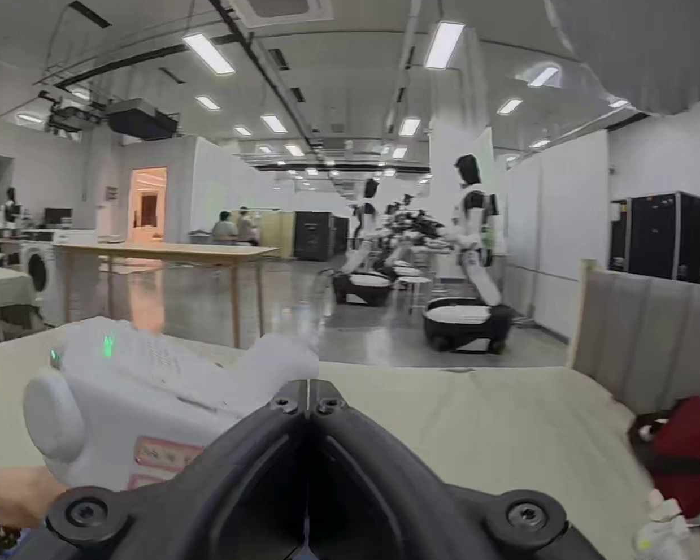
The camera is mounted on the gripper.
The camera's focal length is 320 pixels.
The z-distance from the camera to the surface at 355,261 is 3.94 m.
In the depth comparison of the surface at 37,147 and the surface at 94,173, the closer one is the surface at 37,147.
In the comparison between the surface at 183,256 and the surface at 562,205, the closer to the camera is the surface at 183,256.
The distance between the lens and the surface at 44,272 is 1.87 m.
